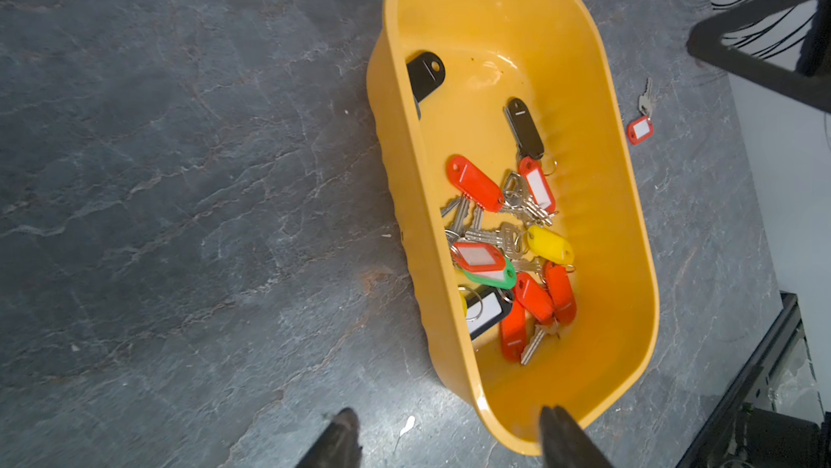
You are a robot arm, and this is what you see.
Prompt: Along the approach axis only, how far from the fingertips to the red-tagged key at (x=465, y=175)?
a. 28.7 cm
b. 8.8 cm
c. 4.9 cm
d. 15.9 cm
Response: d. 15.9 cm

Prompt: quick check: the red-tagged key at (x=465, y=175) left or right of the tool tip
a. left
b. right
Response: b. right

